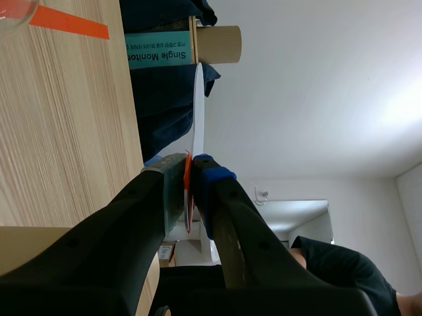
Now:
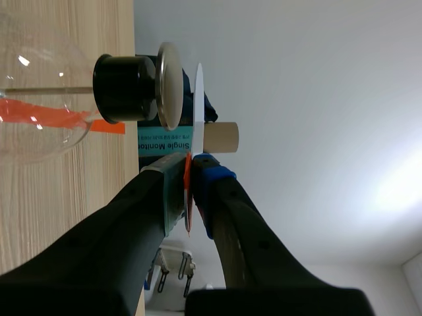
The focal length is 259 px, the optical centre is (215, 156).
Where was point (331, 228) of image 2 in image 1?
[333, 145]
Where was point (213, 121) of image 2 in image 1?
[212, 25]
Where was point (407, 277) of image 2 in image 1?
[399, 188]
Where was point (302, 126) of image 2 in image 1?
[313, 34]
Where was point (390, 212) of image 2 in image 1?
[394, 128]
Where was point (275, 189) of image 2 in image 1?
[279, 106]
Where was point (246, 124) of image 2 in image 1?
[249, 34]
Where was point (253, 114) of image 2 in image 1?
[257, 20]
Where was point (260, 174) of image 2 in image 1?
[264, 91]
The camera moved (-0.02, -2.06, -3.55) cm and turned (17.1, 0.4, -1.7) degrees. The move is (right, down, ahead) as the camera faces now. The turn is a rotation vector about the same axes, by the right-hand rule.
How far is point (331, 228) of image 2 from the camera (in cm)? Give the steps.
Same point in image 1: (333, 145)
Lens distortion: small
Without the rotation = (333, 145) rotated by (-17.1, -0.4, 1.7) degrees = (334, 227)
Disparity in x = 334 - 331 = 3 px, too small to triangulate
Depth: about 188.8 cm
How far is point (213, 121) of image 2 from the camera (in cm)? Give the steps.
Same point in image 1: (212, 25)
Lens distortion: small
Without the rotation = (212, 25) rotated by (-17.1, -0.4, 1.7) degrees = (213, 112)
Disparity in y = 112 - 121 = -9 px, too small to triangulate
Depth: about 67.2 cm
